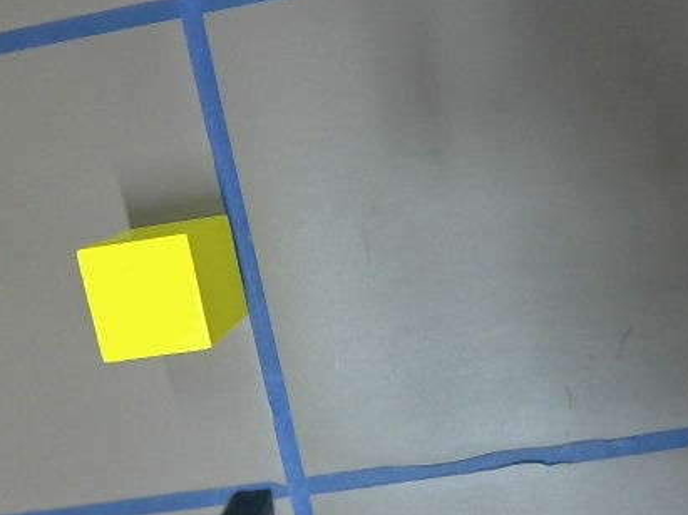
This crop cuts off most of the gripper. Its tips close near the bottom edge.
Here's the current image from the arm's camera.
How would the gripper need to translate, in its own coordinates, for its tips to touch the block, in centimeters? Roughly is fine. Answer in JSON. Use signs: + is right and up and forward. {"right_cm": -13, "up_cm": 1, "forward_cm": 17}
